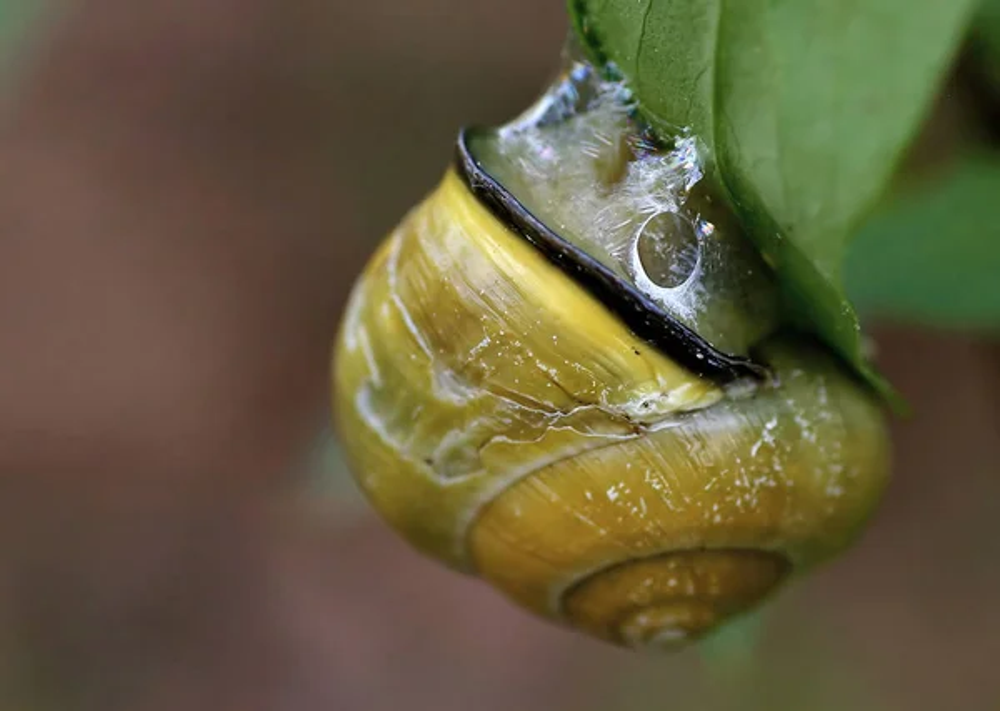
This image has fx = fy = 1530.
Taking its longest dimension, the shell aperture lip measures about 1.4 centimeters.
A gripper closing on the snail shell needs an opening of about 2.2 centimeters.
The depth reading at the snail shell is 5.9 centimeters.
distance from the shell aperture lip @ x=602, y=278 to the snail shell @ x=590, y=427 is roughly 0.6 centimeters
